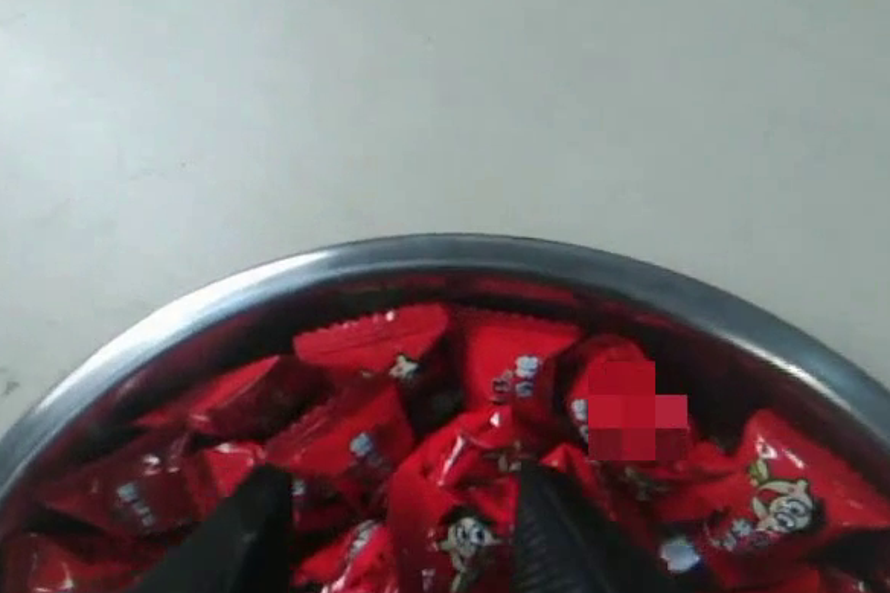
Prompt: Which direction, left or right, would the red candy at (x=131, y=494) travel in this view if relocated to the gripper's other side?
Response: right

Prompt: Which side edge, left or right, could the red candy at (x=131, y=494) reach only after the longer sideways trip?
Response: right

